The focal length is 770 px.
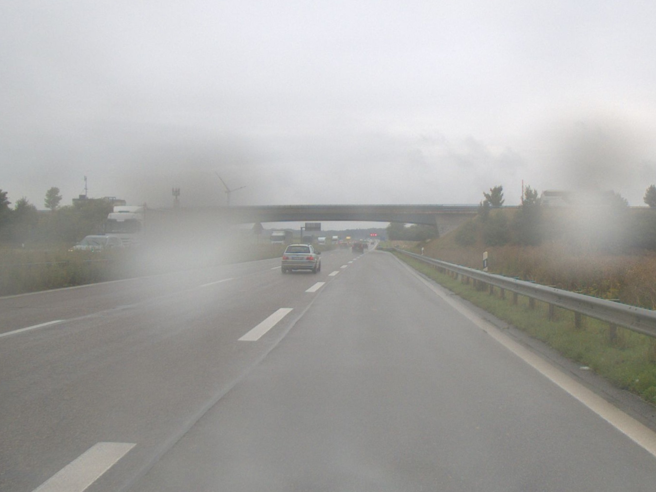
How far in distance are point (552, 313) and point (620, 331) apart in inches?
160

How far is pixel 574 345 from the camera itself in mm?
11001

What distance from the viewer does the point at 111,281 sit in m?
29.7

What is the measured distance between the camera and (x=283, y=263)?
37.0 metres

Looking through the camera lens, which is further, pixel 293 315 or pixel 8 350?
pixel 293 315

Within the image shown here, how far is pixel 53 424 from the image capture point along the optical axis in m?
6.52

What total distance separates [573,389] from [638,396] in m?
0.66

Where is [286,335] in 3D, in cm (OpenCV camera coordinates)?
(-68, 143, 1297)

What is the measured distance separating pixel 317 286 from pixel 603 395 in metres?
19.7

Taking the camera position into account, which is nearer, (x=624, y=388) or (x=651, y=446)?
(x=651, y=446)

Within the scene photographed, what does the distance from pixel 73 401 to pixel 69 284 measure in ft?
64.0

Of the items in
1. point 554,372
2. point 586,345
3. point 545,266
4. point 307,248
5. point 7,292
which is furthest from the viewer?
point 307,248

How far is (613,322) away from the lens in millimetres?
11764

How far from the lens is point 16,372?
9266 mm

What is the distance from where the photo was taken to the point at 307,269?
1461 inches

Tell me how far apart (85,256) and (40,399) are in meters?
23.1

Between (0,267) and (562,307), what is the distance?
50.0ft

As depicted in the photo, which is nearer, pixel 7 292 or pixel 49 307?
pixel 49 307

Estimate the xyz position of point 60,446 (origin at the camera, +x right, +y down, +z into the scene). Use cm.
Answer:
(-201, 144, 600)

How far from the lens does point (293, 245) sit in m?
37.5

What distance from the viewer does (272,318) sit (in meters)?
15.6

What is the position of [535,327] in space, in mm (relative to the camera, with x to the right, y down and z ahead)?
(3761, 1400, 13773)

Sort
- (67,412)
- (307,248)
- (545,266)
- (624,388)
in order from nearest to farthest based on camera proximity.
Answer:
(67,412) < (624,388) < (545,266) < (307,248)
